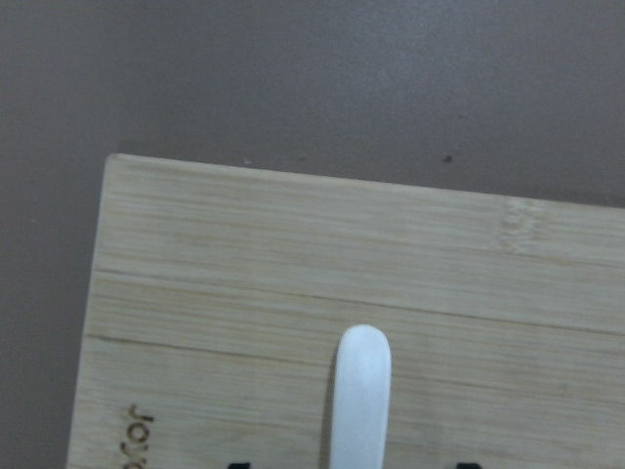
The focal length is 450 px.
Compute the depth of the point at 246,382 in camera coordinates.
A) 6 in B) 9 in C) 4 in
Answer:
A
Checking: how far is the point at 52,82 from my camera right now?
A) 4 in B) 7 in
Answer:
B
What's the depth to the point at 254,240?
A) 13 in B) 6 in C) 29 in
Answer:
B
